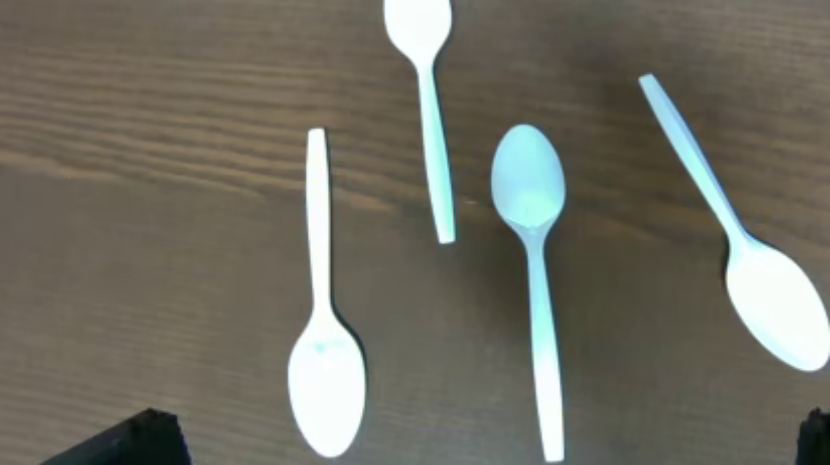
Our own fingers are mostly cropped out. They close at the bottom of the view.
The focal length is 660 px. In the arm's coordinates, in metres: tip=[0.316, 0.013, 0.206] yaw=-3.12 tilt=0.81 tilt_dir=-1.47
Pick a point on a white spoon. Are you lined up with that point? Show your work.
White spoon: at (325, 365)
Spot straight below the gripper: (518, 453)
Gap right in the image: about -0.093 m
Gap up in the image: about 0.039 m
Image right, in the arm's axes = (cos(yaw), sin(yaw)) = (cos(-3.12), sin(-3.12)) = (-1.000, -0.022)
Image up, in the arm's axes = (-sin(yaw), cos(yaw)) = (0.022, -1.000)
Move = gap right * image right + gap up * image up = -0.093 * (-1.000, -0.022) + 0.039 * (0.022, -1.000) = (0.094, -0.037) m
Target = tip + move = (0.316, 0.013) + (0.094, -0.037) = (0.410, -0.024) m
Distance to move = sqrt(0.094^2 + (-0.037)^2) = 0.101 m
Lined up (within 0.02 m)? 0.101 >= 0.02, so no
